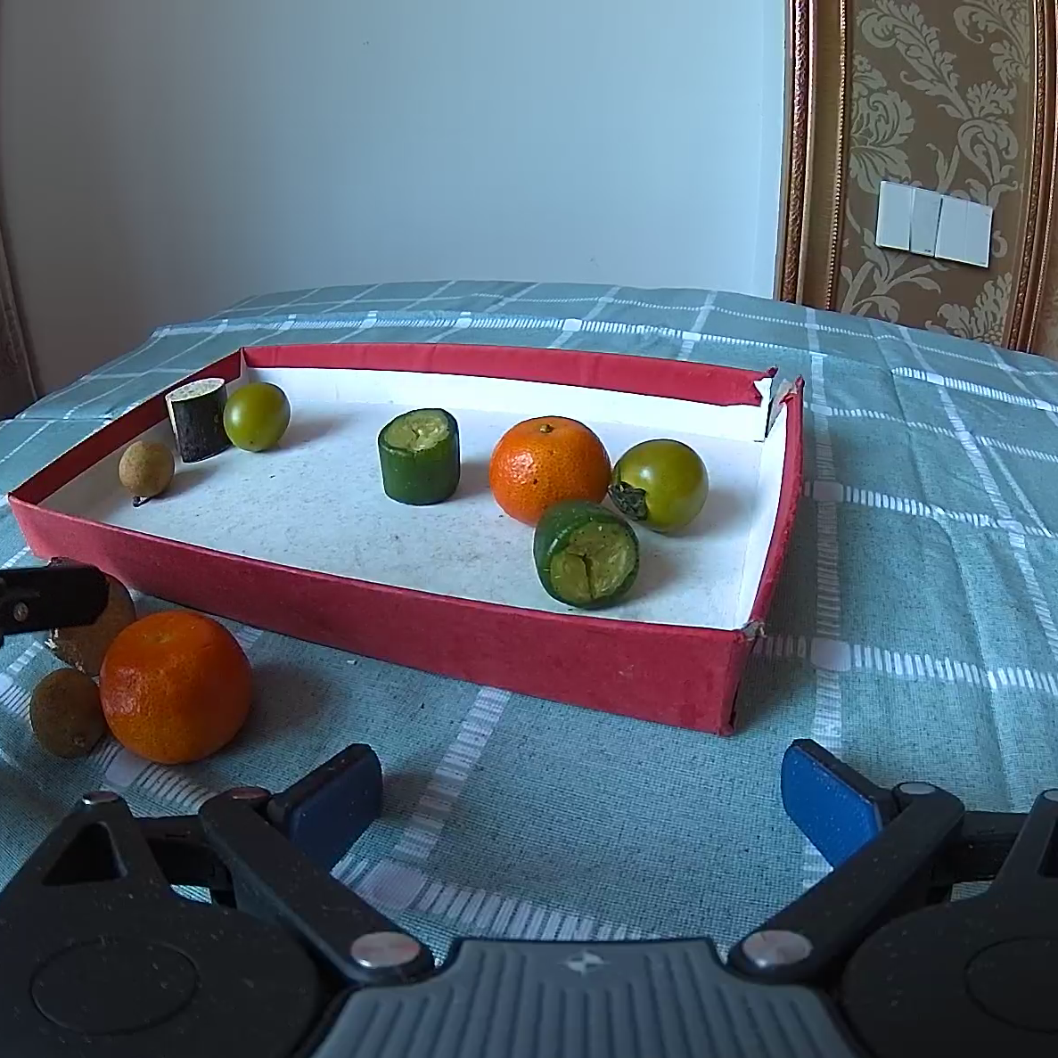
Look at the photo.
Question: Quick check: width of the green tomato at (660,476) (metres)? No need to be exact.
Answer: The green tomato at (660,476): about 0.03 m.

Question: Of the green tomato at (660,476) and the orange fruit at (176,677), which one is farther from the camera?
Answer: The green tomato, by depth.

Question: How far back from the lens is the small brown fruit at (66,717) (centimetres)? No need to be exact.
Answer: That's 14 cm.

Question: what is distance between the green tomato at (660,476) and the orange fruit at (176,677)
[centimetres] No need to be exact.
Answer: My estimate is 16 cm.

